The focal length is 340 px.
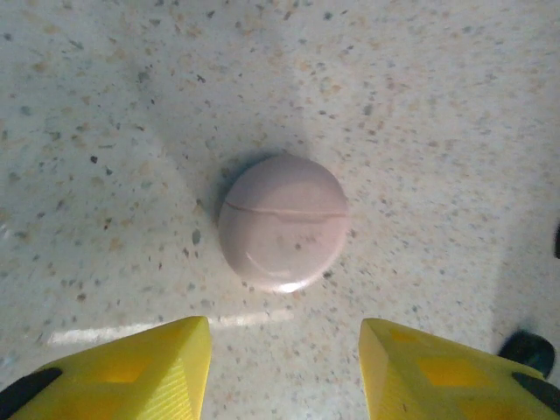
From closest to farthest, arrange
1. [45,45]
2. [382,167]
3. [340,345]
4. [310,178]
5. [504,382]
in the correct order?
[504,382]
[45,45]
[310,178]
[382,167]
[340,345]

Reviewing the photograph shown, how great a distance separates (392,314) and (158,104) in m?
0.156

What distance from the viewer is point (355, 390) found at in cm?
19.1

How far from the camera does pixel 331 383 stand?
180mm

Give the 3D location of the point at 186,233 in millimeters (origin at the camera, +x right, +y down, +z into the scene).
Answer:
(-33, 8, 121)

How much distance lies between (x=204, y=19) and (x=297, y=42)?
0.033 m

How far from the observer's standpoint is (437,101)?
6.11 inches

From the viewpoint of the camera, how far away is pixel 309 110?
12.8 centimetres

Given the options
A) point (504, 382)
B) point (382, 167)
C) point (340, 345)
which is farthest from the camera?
point (340, 345)

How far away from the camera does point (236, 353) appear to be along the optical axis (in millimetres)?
146

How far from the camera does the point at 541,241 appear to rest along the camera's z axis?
0.237 metres

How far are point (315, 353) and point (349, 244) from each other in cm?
5.8

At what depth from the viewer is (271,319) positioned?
0.149 m

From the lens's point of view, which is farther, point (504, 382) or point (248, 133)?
point (248, 133)

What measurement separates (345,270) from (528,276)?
17.1 cm

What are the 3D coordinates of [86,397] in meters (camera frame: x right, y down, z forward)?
(-0.033, 0.032, 0.057)

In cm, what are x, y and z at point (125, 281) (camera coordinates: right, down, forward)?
(-5.3, 2.5, 11.6)

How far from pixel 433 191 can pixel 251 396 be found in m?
0.133

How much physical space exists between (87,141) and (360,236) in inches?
4.55

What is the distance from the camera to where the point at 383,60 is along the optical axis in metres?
0.136

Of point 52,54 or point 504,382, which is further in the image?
point 52,54

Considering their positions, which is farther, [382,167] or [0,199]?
[382,167]

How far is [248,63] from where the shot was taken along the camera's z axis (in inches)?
4.46
